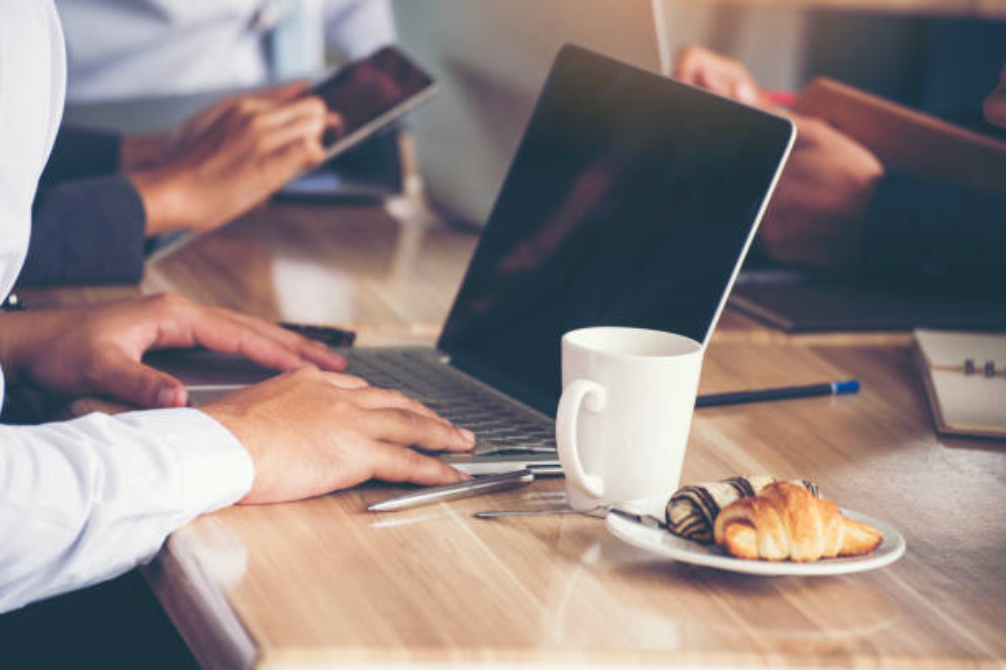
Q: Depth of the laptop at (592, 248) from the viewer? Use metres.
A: Around 1.285m
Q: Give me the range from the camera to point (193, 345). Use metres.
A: Around 1.327m
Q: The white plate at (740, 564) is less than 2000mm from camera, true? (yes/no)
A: Yes
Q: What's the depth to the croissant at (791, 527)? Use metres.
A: Around 0.970m
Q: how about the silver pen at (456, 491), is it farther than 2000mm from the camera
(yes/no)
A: No
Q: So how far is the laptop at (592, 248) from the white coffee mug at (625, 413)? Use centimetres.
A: Around 27.4cm
